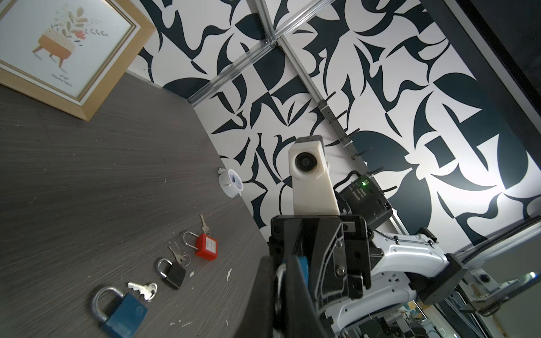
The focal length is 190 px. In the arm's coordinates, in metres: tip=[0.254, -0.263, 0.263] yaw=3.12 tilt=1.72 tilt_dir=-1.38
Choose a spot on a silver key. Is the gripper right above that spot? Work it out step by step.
Silver key: pixel (147, 290)
Going straight down, the gripper lands: below the image
Gap right in the image ≈ 0.023 m
Gap up in the image ≈ 0.151 m
Image right, in the arm's axes = (cos(yaw), sin(yaw)) = (cos(3.12), sin(3.12)) = (-1.000, 0.022)
Image up, in the arm's axes = (-sin(yaw), cos(yaw)) = (-0.022, -1.000)
Move = gap right · image right + gap up · image up = 0.023 · (-1.000, 0.022) + 0.151 · (-0.022, -1.000) = (-0.026, -0.150) m
New position = tip + move = (0.254, -0.263) + (-0.026, -0.150) = (0.228, -0.413) m
Length of the move = √((-0.026)² + (-0.150)²) = 0.152 m
Lined up (within 0.02 m)? 0.152 ≥ 0.02, so no
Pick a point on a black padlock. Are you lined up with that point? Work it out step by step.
Black padlock: pixel (173, 277)
Going straight down, the gripper lands: below the image
Gap right in the image ≈ 0.042 m
Gap up in the image ≈ 0.186 m
Image right, in the arm's axes = (cos(yaw), sin(yaw)) = (cos(3.12), sin(3.12)) = (-1.000, 0.022)
Image up, in the arm's axes = (-sin(yaw), cos(yaw)) = (-0.022, -1.000)
Move = gap right · image right + gap up · image up = 0.042 · (-1.000, 0.022) + 0.186 · (-0.022, -1.000) = (-0.046, -0.185) m
New position = tip + move = (0.254, -0.263) + (-0.046, -0.185) = (0.208, -0.448) m
Length of the move = √((-0.046)² + (-0.185)²) = 0.191 m
Lined up (within 0.02 m)? 0.191 ≥ 0.02, so no
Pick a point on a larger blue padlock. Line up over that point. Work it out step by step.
Larger blue padlock: pixel (121, 325)
Going straight down, the gripper lands: below the image
Gap right in the image ≈ 0.021 m
Gap up in the image ≈ 0.098 m
Image right, in the arm's axes = (cos(yaw), sin(yaw)) = (cos(3.12), sin(3.12)) = (-1.000, 0.022)
Image up, in the arm's axes = (-sin(yaw), cos(yaw)) = (-0.022, -1.000)
Move = gap right · image right + gap up · image up = 0.021 · (-1.000, 0.022) + 0.098 · (-0.022, -1.000) = (-0.023, -0.098) m
New position = tip + move = (0.254, -0.263) + (-0.023, -0.098) = (0.231, -0.361) m
Length of the move = √((-0.023)² + (-0.098)²) = 0.101 m
Lined up to begin with (within 0.02 m)? 0.101 ≥ 0.02, so no
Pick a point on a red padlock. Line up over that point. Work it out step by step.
Red padlock: pixel (205, 247)
Going straight down, the gripper lands: below the image
Gap right in the image ≈ 0.060 m
Gap up in the image ≈ 0.271 m
Image right, in the arm's axes = (cos(yaw), sin(yaw)) = (cos(3.12), sin(3.12)) = (-1.000, 0.022)
Image up, in the arm's axes = (-sin(yaw), cos(yaw)) = (-0.022, -1.000)
Move = gap right · image right + gap up · image up = 0.060 · (-1.000, 0.022) + 0.271 · (-0.022, -1.000) = (-0.066, -0.270) m
New position = tip + move = (0.254, -0.263) + (-0.066, -0.270) = (0.188, -0.533) m
Length of the move = √((-0.066)² + (-0.270)²) = 0.278 m
Lined up to begin with (within 0.02 m)? 0.278 ≥ 0.02, so no
